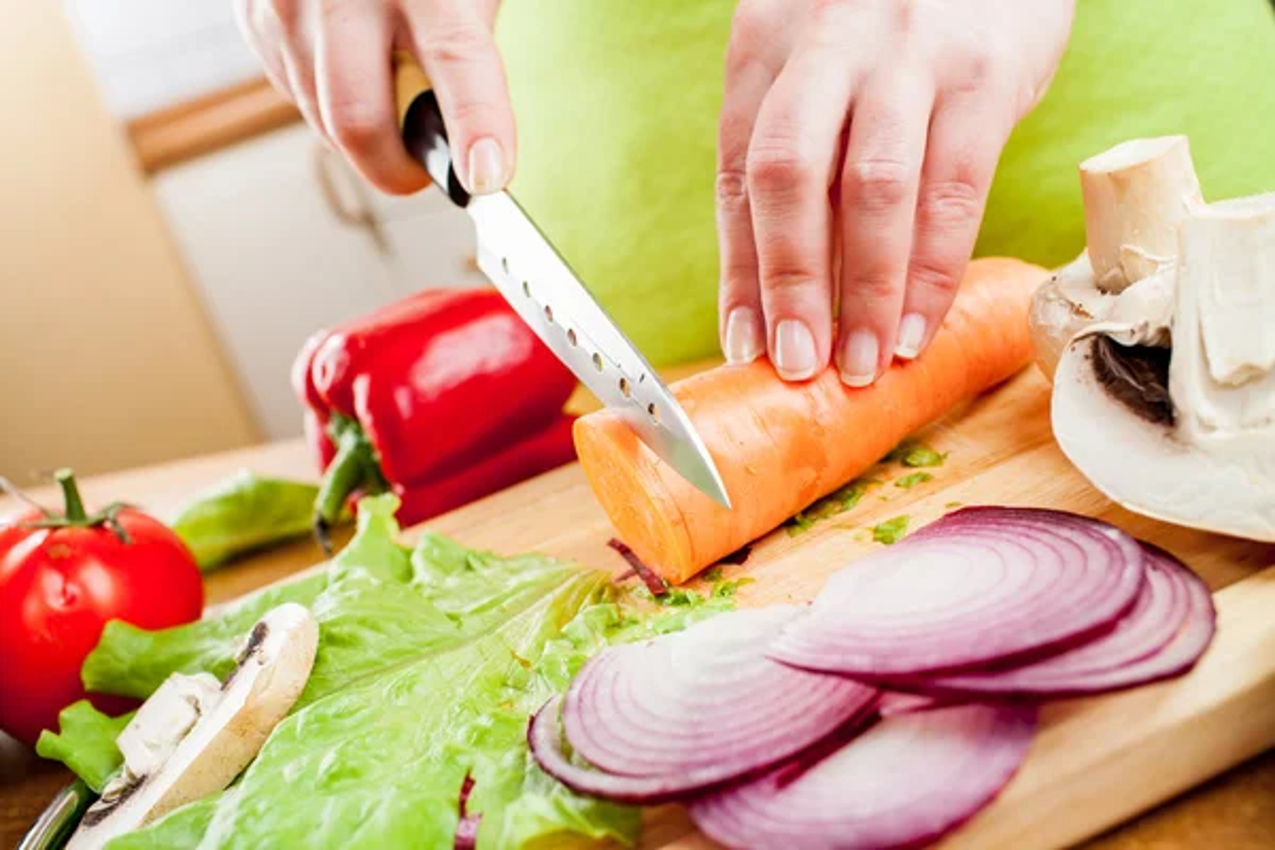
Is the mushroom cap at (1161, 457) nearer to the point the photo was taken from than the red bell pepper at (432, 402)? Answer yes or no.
Yes.
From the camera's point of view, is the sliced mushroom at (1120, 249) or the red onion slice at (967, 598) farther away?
sliced mushroom
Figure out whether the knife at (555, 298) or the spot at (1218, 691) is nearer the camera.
spot at (1218, 691)
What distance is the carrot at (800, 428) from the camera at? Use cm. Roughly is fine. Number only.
48
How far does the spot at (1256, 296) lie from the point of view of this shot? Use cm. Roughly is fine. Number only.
40
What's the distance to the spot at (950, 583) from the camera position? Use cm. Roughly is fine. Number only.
39
